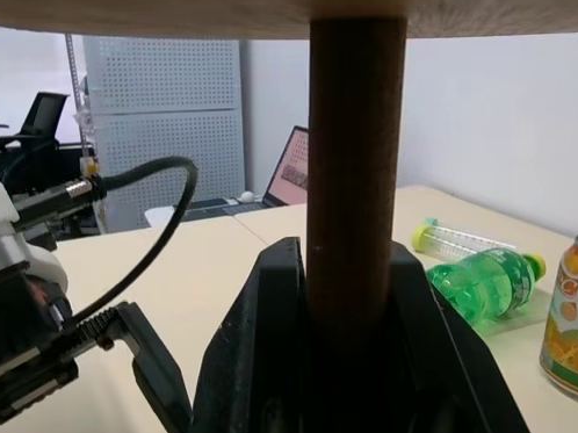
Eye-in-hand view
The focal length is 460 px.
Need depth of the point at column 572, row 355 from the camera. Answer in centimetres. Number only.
32

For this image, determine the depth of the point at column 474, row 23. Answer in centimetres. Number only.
7

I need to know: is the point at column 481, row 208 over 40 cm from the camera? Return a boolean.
true

